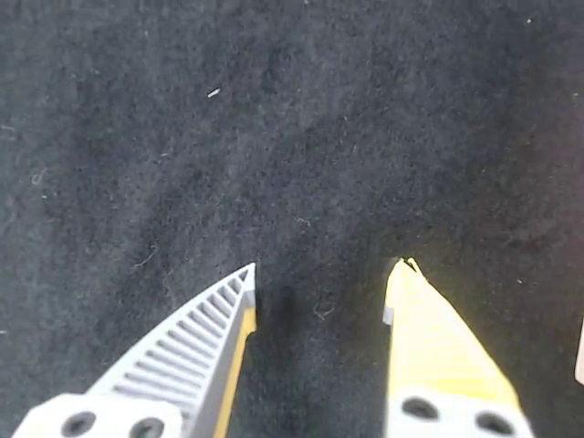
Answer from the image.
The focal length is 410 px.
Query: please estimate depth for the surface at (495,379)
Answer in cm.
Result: 8.3 cm.
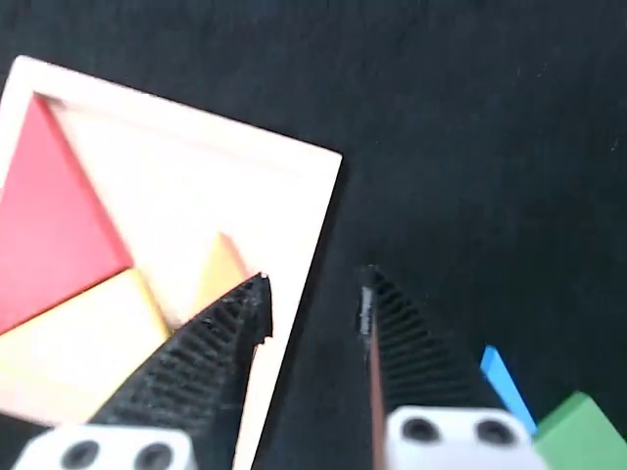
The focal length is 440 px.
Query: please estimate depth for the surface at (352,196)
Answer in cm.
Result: 17.4 cm.
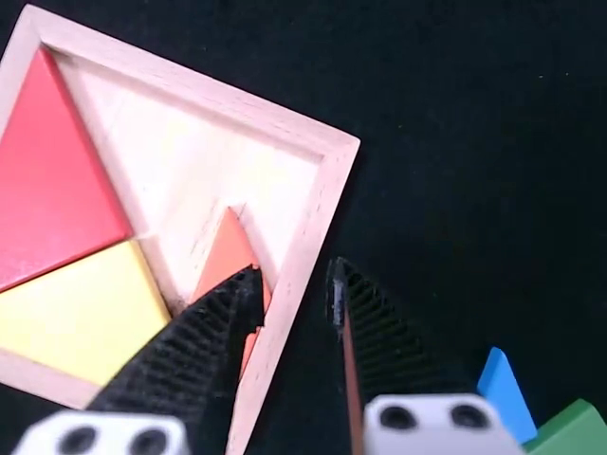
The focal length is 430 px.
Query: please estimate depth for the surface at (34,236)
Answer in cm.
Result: 14.9 cm.
